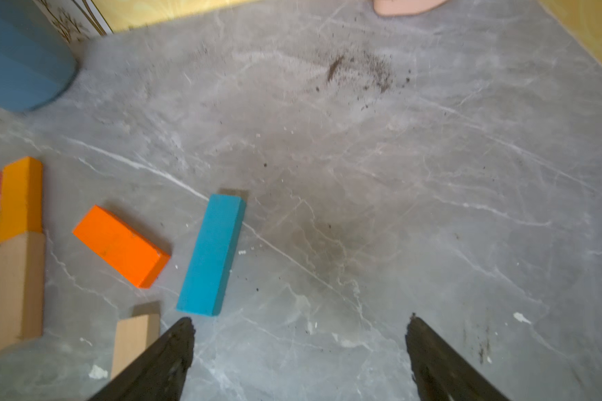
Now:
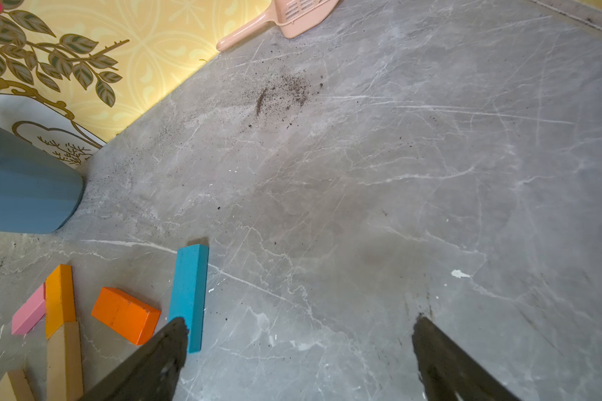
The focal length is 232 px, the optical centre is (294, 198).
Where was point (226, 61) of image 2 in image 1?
[297, 5]
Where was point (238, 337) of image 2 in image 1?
[270, 313]
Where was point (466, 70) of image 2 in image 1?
[558, 128]
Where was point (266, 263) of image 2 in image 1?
[316, 244]
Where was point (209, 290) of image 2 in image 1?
[240, 251]
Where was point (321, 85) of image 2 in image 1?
[408, 80]
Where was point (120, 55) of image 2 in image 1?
out of view
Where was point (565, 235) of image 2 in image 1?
out of view
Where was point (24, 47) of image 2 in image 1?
out of view
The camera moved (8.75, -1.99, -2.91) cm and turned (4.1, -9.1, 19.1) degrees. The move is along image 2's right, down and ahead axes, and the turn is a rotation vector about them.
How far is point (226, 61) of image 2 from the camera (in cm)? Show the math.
Match in image 1: (297, 5)
Lens distortion: small, but non-square pixels can throw off triangulation
Depth ~ 37.4 cm
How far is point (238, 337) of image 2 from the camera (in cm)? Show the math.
Match in image 1: (270, 313)
Lens distortion: small, but non-square pixels can throw off triangulation
Depth ~ 20.1 cm
